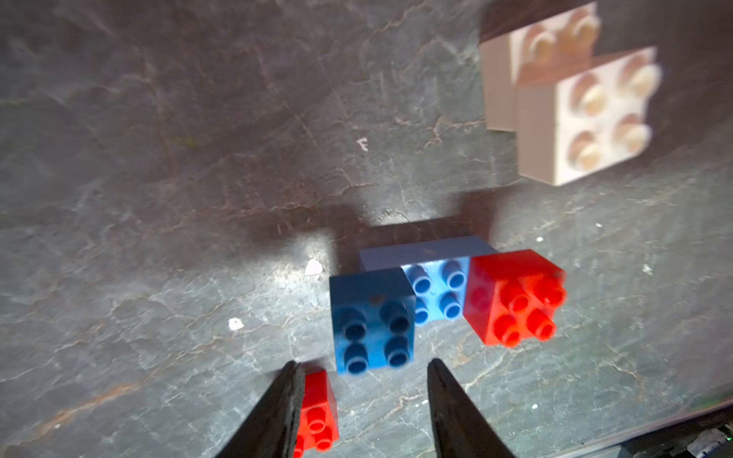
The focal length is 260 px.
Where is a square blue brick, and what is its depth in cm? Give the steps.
Position in the image: (373, 321)
Edges: (332, 325), (414, 317)
Span in the image = √((414 − 332)² + (325 − 317)²) = 82 px
True span ≈ 3.0 cm
Distance = focal length × true span ÷ span in the image = 260 × 3.0 ÷ 82 = 9.5 cm
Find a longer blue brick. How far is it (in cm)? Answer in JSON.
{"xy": [436, 293], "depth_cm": 12.0}
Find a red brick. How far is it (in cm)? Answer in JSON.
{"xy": [512, 296], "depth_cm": 10.0}
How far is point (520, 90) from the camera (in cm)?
9.0
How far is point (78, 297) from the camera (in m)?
0.111
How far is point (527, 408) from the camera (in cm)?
20.6
